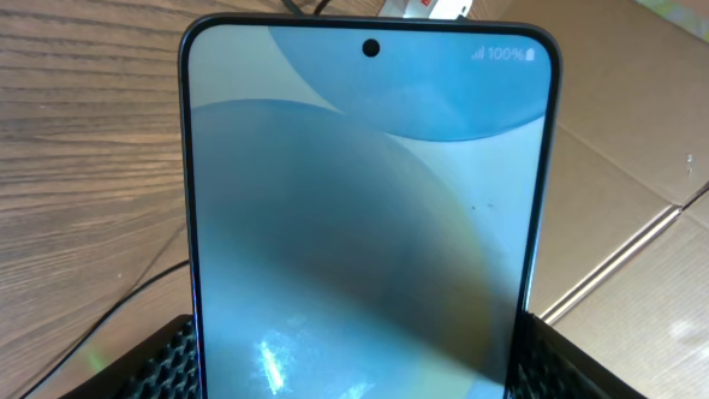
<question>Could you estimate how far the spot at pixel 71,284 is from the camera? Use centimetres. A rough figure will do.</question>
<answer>Around 27 centimetres.</answer>
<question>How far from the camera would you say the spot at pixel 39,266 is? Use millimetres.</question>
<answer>About 236 millimetres from the camera.</answer>
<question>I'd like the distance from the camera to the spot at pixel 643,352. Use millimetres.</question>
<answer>Around 737 millimetres.</answer>
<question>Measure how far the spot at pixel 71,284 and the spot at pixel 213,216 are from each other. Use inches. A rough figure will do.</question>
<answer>They're about 10 inches apart.</answer>
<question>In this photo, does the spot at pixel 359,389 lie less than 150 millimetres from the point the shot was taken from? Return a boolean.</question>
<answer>true</answer>
